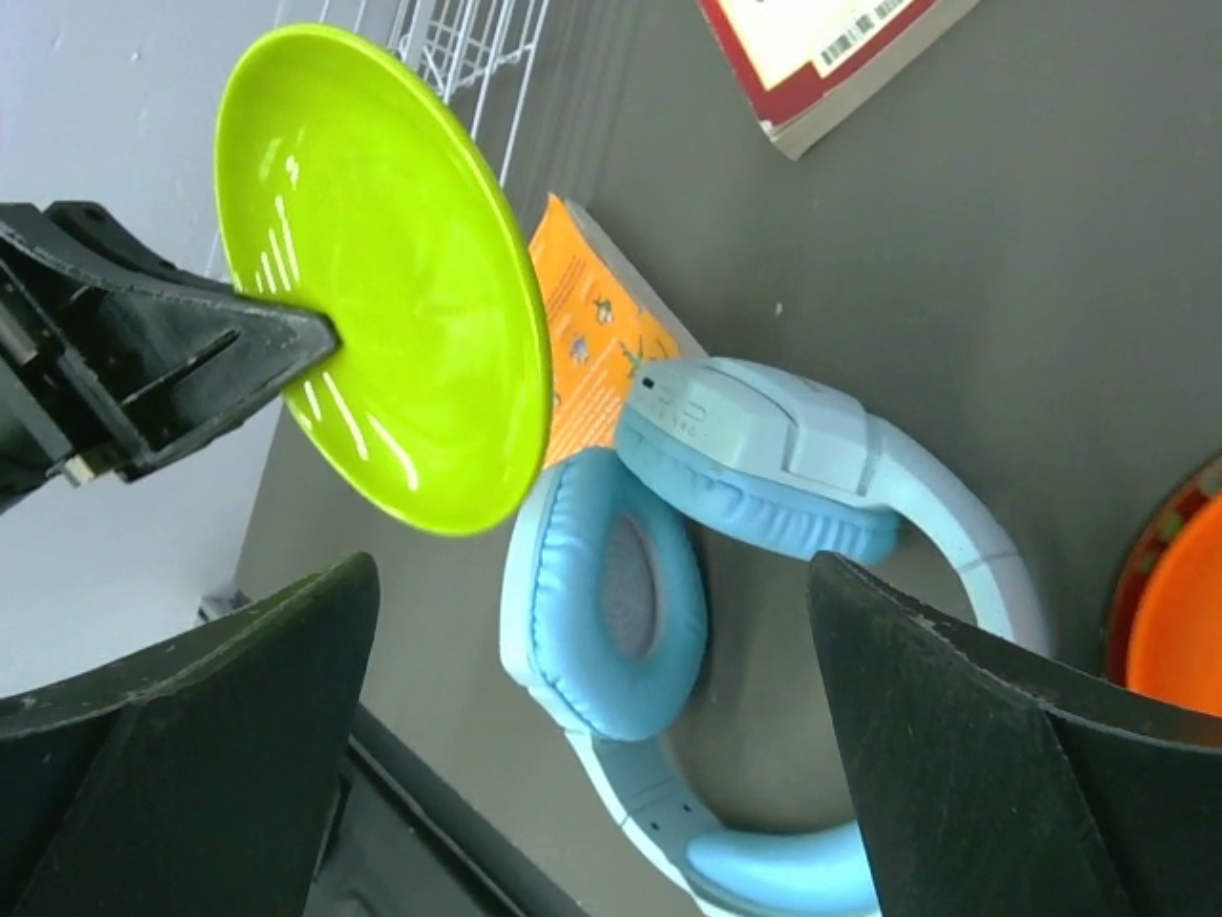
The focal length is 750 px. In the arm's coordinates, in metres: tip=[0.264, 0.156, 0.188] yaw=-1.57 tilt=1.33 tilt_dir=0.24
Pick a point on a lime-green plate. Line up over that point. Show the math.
Lime-green plate: at (363, 209)
Going straight down, the gripper lands at: (938, 647)
Error right in the picture ≈ -0.084 m
Error up in the picture ≈ 0.125 m
Picture right, in the arm's axes = (cos(yaw), sin(yaw)) = (cos(-1.57), sin(-1.57)) = (0.001, -1.000)
Picture up, in the arm's axes = (-sin(yaw), cos(yaw)) = (1.000, 0.001)
Move = error right × picture right + error up × picture up = -0.084 × (0.001, -1.000) + 0.125 × (1.000, 0.001) = (0.125, 0.084) m
Target = tip + move = (0.264, 0.156) + (0.125, 0.084) = (0.389, 0.240) m
Distance to move = √(0.125² + 0.084²) = 0.151 m
Lined up already (within 0.02 m)? 0.151 ≥ 0.02, so no
